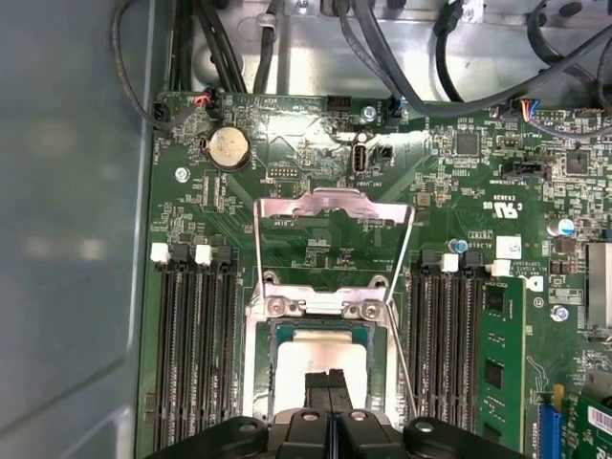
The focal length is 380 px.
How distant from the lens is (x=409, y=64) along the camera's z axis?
212mm

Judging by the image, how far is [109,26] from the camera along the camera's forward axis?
153mm

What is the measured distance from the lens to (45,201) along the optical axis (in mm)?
119

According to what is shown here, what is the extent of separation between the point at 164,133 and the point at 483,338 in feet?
0.618

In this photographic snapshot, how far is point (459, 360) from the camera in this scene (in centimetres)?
18.6

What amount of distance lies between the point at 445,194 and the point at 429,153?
0.023m

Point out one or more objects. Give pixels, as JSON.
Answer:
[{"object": "cpu cover", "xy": [330, 203]}]

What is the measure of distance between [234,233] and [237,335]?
1.99 inches

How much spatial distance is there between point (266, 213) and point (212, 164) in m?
0.064

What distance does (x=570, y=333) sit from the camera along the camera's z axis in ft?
0.626

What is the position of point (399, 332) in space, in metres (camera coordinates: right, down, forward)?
(0.047, 0.049, 0.189)

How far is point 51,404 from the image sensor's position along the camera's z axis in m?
0.125

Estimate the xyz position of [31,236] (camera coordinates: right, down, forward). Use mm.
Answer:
(-82, 1, 113)

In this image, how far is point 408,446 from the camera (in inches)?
3.88

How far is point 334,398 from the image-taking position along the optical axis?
128 millimetres

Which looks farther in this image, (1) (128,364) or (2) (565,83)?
(2) (565,83)

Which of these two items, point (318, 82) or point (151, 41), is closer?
point (151, 41)

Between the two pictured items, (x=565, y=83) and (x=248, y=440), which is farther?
(x=565, y=83)
